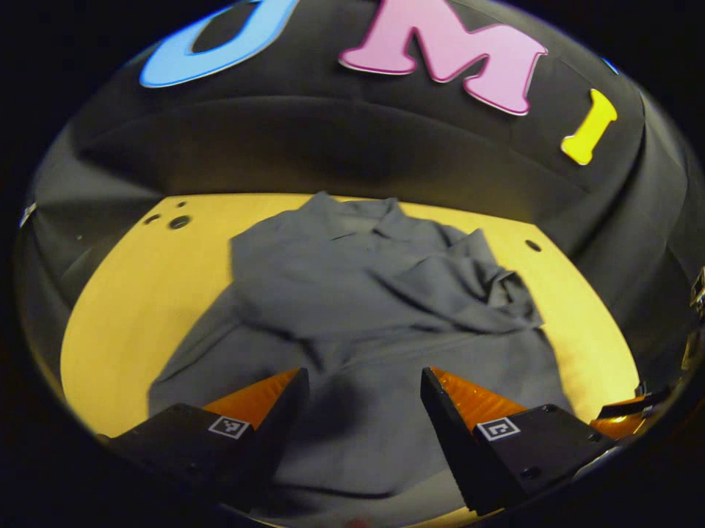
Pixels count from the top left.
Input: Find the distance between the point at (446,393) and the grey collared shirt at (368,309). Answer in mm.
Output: 156 millimeters
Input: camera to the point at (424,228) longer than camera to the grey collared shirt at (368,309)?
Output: yes
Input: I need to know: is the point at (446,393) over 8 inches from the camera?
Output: no
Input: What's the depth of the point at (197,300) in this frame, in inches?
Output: 10.0 inches
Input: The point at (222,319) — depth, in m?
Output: 0.235 meters
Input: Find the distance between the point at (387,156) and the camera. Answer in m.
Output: 0.408 meters
